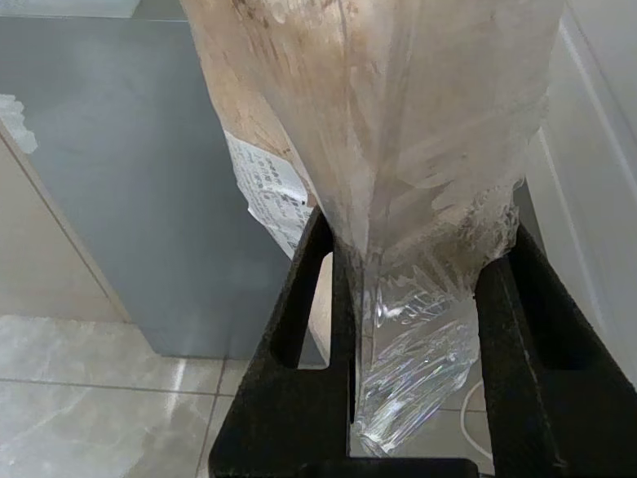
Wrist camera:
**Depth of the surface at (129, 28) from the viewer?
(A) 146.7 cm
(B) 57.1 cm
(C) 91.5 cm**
B

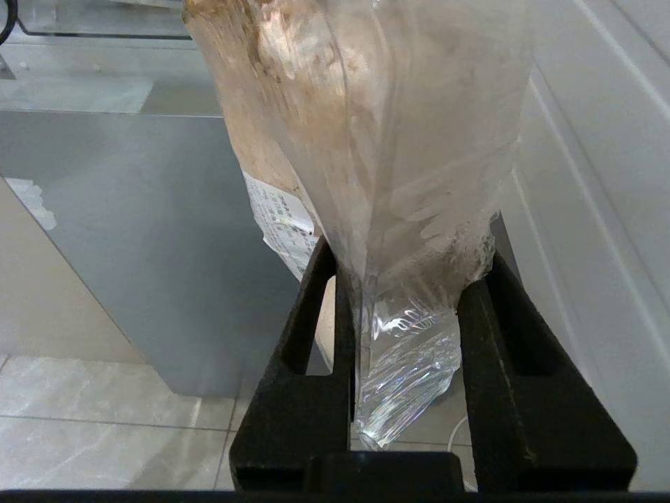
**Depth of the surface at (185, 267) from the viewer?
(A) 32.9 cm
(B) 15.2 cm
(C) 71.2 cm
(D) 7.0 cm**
C

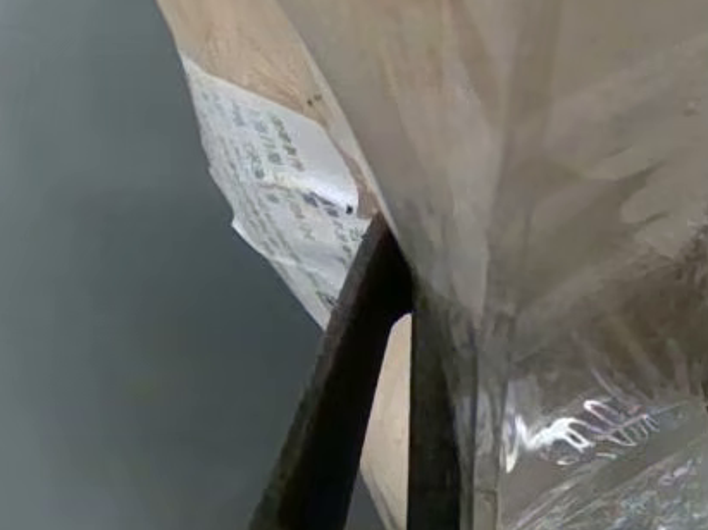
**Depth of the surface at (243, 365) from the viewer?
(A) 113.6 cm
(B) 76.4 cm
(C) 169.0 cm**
B

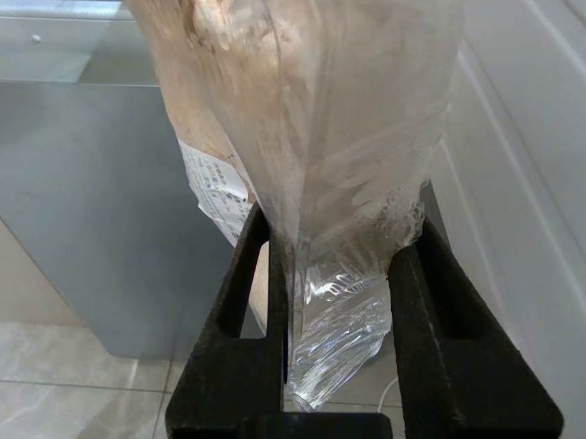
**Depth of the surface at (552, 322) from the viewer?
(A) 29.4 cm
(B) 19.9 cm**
B

